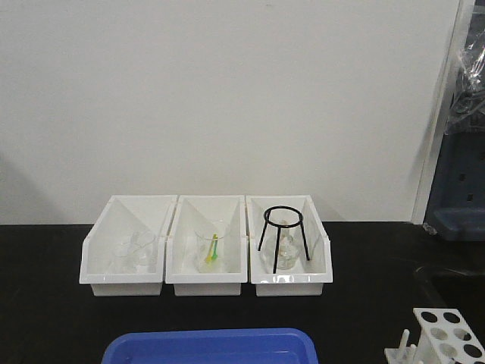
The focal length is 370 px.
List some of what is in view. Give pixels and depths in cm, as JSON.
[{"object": "glass beakers in left bin", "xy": [137, 254], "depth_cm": 83.3}, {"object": "glass flask under tripod", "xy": [282, 252], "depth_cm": 81.0}, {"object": "plastic bag of pegs", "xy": [465, 116], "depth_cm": 78.1}, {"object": "black metal tripod stand", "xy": [267, 214], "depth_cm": 88.9}, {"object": "glass beaker in middle bin", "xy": [205, 234], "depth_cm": 90.6}, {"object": "black lab sink", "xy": [430, 291], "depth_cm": 75.8}]
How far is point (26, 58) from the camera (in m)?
0.811
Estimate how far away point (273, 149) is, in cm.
90.6
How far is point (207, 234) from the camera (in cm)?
90.6
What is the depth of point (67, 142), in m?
0.902
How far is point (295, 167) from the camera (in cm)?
92.2
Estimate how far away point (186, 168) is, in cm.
92.3
